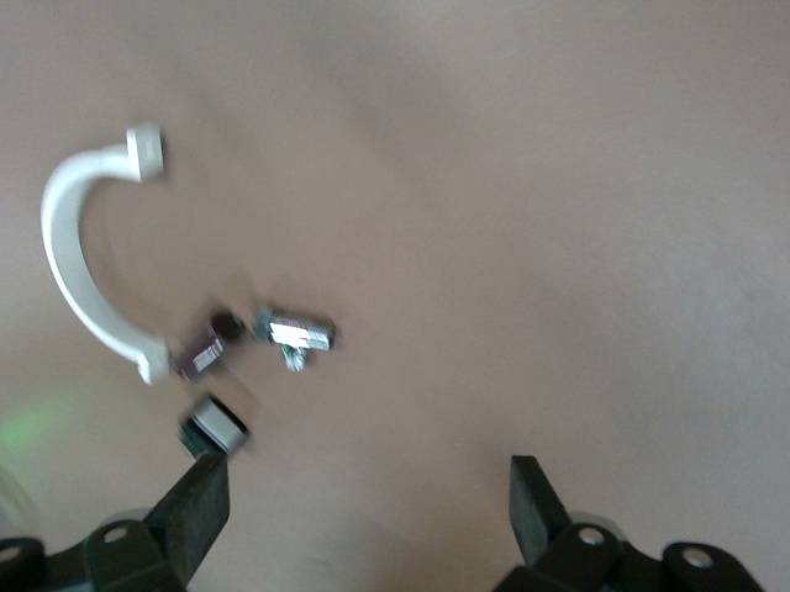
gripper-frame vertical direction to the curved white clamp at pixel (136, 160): up
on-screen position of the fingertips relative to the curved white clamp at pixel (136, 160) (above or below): below
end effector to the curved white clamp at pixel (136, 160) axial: 6.4 inches
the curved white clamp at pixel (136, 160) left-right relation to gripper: left
